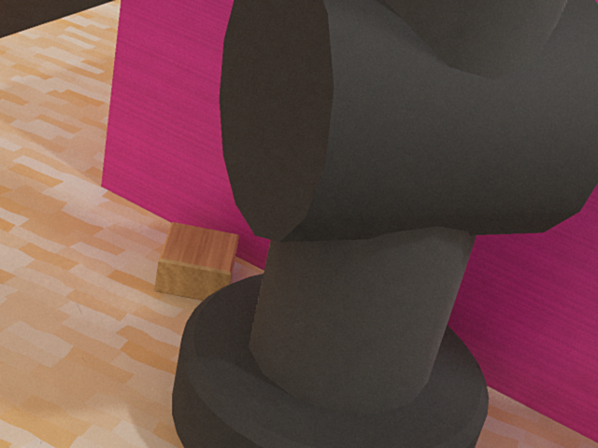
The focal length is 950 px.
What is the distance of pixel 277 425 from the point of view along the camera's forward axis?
1.022ft

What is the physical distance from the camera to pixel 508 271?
38.7cm

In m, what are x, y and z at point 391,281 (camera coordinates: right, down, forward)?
(0.029, 0.018, 0.298)

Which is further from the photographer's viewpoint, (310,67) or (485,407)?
(485,407)

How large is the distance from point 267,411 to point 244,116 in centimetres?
9.8

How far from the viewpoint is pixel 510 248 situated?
1.256ft

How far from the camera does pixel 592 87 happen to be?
0.28m

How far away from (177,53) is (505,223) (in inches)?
7.90

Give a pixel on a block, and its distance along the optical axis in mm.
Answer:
[195, 261], 418 mm

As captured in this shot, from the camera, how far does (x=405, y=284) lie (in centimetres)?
29.9

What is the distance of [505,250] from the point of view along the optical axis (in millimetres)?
384

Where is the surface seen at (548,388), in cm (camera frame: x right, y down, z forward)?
(10.4, 6.9, 39.5)

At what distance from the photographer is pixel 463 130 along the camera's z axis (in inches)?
10.35

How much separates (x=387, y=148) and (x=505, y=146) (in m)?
0.04

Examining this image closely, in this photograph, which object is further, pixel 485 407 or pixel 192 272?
pixel 192 272

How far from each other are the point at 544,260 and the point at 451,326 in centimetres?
5.4

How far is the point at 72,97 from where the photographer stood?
0.58 meters
